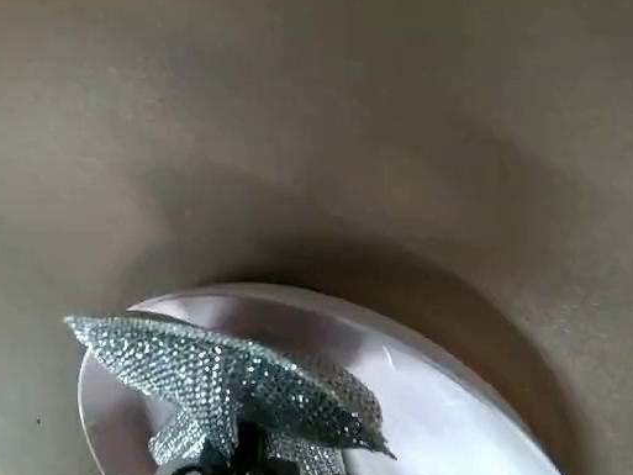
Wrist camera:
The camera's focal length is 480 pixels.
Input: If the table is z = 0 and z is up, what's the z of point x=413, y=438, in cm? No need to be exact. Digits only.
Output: 0
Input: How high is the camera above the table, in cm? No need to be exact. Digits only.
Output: 12
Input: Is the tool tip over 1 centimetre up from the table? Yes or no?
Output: yes
